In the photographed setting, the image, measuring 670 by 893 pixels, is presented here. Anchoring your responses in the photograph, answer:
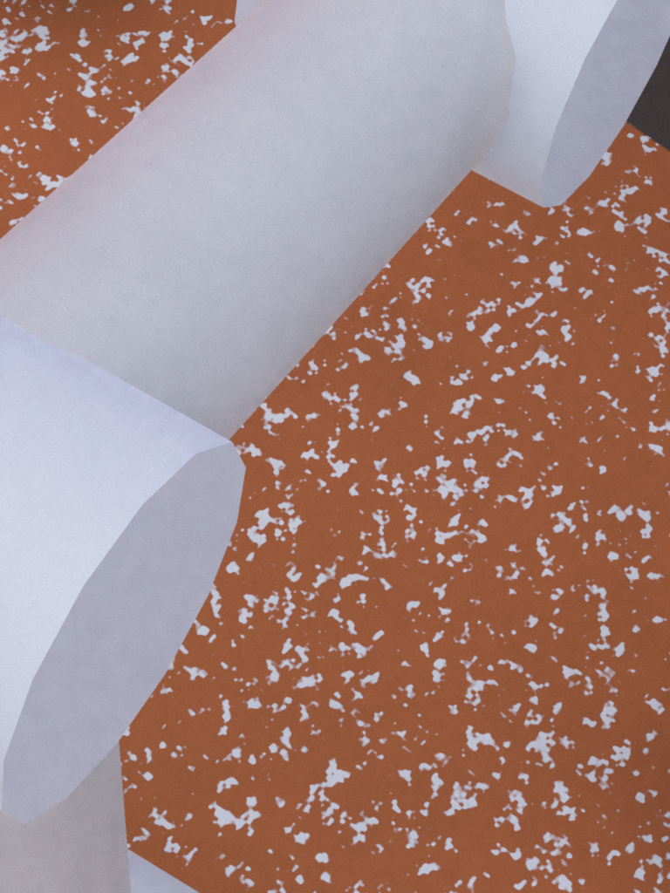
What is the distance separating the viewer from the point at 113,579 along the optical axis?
1.807ft

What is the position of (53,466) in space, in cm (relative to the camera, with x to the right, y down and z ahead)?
(-6.0, 0.4, 54.6)

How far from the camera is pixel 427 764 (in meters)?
1.005

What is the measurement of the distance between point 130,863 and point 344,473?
10.22 inches

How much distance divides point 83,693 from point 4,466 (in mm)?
60

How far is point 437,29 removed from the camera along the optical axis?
0.707m

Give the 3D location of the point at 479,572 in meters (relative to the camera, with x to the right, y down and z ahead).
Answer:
(0.059, 0.052, 1.044)

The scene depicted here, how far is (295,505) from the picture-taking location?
105.6 cm

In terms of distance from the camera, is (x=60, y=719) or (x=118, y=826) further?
(x=118, y=826)

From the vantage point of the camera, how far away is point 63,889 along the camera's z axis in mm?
721

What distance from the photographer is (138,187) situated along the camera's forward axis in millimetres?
631

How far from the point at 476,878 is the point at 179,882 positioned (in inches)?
6.72

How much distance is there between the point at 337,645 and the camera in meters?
1.028

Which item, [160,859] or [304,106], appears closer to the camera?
[304,106]

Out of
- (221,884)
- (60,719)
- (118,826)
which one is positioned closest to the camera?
(60,719)

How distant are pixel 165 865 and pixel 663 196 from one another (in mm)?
373

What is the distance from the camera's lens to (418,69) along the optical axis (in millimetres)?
695

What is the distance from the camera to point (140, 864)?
852 mm

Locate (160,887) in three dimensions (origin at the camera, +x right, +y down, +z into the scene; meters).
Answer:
(-0.058, 0.146, 0.843)

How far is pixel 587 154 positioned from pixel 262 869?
1.106 feet

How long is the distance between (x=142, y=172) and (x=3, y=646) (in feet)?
0.493

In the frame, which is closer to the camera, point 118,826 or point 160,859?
point 118,826

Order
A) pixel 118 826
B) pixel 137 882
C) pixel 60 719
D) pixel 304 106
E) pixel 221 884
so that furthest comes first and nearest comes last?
pixel 221 884 > pixel 137 882 > pixel 118 826 > pixel 304 106 > pixel 60 719
